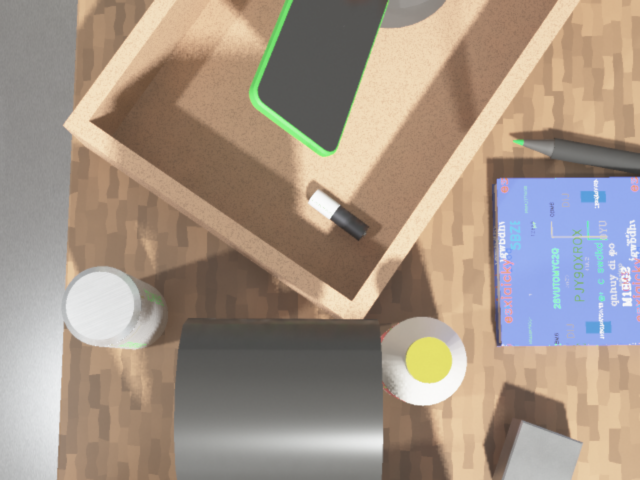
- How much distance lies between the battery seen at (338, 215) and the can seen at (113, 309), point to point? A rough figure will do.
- 21 cm
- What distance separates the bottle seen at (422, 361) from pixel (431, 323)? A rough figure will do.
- 5 cm
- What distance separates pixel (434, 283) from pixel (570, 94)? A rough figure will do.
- 19 cm
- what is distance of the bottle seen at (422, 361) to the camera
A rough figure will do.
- 68 cm
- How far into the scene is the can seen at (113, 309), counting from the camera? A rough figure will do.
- 70 cm
